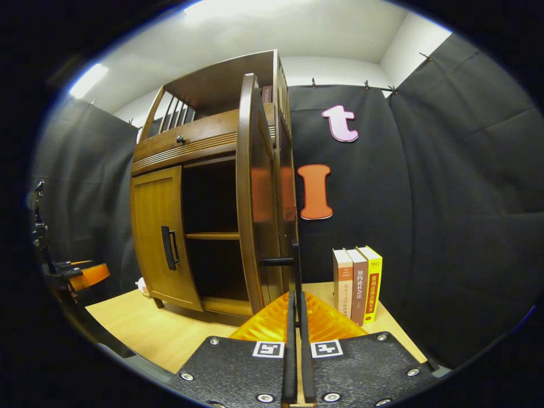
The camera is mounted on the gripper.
How far is pixel <316, 157> from me, looking through this camera (centimeters)?
79.7 centimetres
Depth estimate for pixel <259, 326>, please. [centimeters]
8.5 centimetres
Would you say pixel <381, 168> lies more than 39 centimetres from where the camera is? (Y/N)
Y
Does pixel <389, 198> lie beyond 100 centimetres of the camera? (Y/N)
N
Which is the more distant of pixel <270, 317> and pixel <345, 102>?
pixel <345, 102>
How far do you reckon pixel <345, 102> is from pixel <389, 198> (centimeters)?
61.9 centimetres
Guess how far pixel <160, 235> is from the lens. [centimeters]
42.9 centimetres
Estimate how far pixel <381, 168> lies from pixel <259, 326> in the physical scene. [centimeters]
84.4 centimetres
